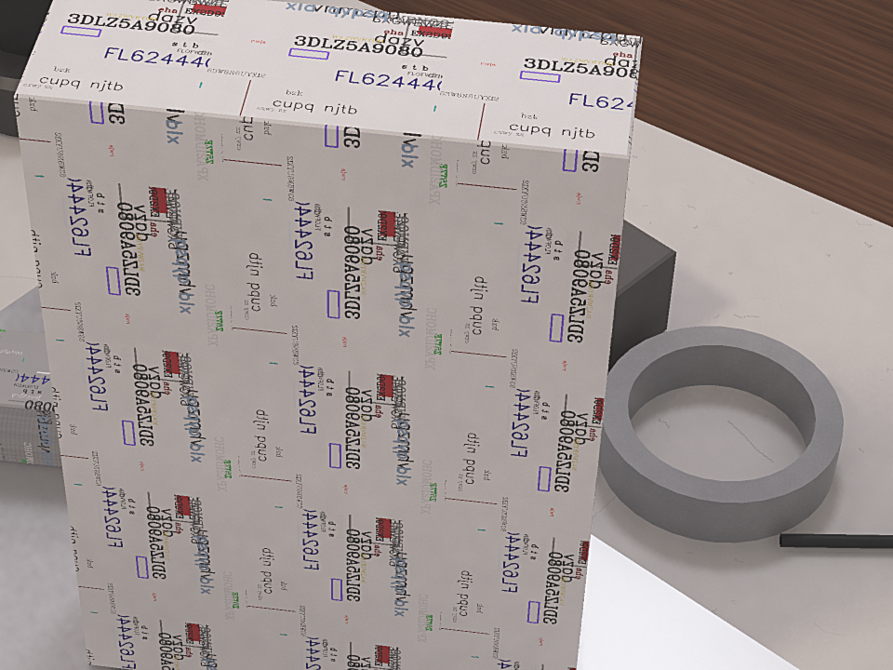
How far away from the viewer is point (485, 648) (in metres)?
0.855

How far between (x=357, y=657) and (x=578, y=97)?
0.258 m

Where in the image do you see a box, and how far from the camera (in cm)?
(326, 327), 75.2 cm

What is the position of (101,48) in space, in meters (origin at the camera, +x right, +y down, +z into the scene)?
(-0.104, -0.086, 0.717)

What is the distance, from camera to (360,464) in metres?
0.795

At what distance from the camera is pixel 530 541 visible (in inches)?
31.94

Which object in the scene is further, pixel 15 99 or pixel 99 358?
pixel 99 358

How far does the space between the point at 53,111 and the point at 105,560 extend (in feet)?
0.675

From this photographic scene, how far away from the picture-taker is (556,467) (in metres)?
0.784

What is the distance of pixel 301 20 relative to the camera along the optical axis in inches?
28.72

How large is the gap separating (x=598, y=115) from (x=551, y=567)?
0.187m

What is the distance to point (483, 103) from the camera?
0.703m

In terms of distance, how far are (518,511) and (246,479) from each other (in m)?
0.093

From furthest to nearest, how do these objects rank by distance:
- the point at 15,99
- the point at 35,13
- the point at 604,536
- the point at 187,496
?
the point at 35,13 > the point at 604,536 > the point at 187,496 > the point at 15,99

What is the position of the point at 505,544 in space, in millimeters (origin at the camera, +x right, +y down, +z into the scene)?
(20, 72, 814)

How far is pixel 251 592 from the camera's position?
2.788 ft

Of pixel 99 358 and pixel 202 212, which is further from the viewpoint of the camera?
pixel 99 358

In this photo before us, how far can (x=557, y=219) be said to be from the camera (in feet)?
2.322
